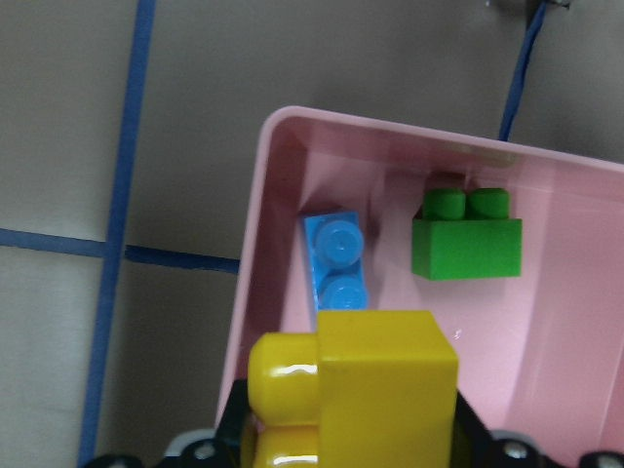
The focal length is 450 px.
Q: The spot at pixel (407, 385) and the spot at pixel (380, 254): which one is nearer to the camera? Tell me briefly.
A: Should be the spot at pixel (407, 385).
Q: The spot at pixel (357, 433) and the spot at pixel (39, 284): which one is nearer to the camera? Tell me briefly.
A: Should be the spot at pixel (357, 433).
Q: Quick one: depth of the spot at pixel (5, 182)? Tell me briefly.
A: 26.6cm, roughly.
